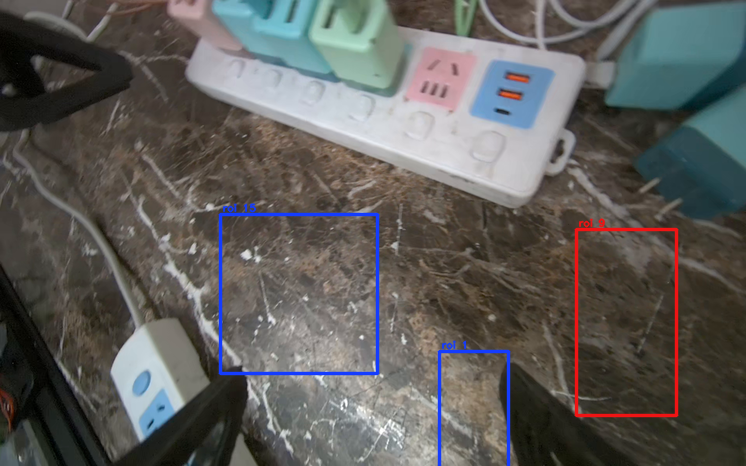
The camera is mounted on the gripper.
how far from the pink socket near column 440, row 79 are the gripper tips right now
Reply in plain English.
Straight-line range from the fingertips to the pink socket near column 440, row 79: 159mm.
